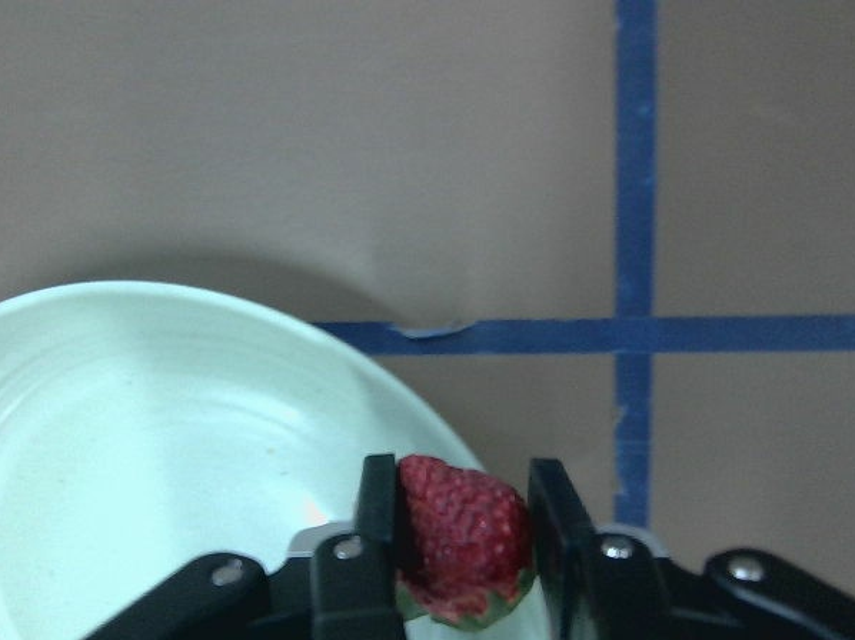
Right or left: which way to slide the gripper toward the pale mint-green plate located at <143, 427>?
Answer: I'm going with left.
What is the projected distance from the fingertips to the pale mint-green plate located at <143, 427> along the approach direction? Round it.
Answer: Approximately 0.03 meters.
